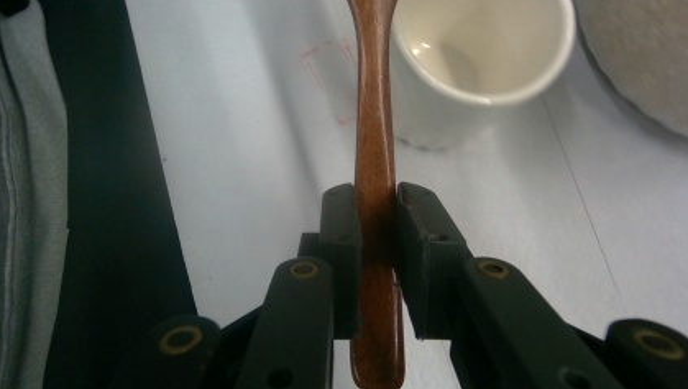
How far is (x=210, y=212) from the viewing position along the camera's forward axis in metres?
0.176

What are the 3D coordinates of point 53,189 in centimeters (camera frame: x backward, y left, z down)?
(-23.0, 18.9, -0.3)

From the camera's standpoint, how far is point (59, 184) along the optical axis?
22.8cm

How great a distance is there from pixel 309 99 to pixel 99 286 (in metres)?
0.159

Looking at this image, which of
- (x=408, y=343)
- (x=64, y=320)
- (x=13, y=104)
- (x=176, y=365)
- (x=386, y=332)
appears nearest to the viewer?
(x=176, y=365)

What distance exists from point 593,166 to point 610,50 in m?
0.057

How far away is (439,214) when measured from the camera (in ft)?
0.278

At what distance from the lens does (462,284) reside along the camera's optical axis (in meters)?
0.069

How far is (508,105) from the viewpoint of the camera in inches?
4.56

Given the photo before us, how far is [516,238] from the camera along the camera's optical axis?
17.8 cm

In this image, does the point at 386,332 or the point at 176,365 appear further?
the point at 386,332

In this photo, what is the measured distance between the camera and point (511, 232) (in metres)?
0.179

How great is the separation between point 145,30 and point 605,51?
0.753 ft

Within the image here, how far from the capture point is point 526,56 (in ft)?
0.439

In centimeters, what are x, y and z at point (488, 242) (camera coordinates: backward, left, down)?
(-17.8, -7.2, 2.4)

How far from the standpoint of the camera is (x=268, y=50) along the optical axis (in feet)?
0.617

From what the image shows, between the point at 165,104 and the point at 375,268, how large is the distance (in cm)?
14.9

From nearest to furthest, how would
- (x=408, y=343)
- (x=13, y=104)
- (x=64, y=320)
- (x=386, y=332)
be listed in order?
(x=386, y=332) < (x=408, y=343) < (x=64, y=320) < (x=13, y=104)

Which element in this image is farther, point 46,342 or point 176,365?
point 46,342

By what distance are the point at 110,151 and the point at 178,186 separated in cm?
5.8

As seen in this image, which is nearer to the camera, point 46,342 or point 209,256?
point 209,256

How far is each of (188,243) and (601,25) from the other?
0.221 metres

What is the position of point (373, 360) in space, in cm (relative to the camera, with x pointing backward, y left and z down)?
(-9.0, -0.7, 4.2)
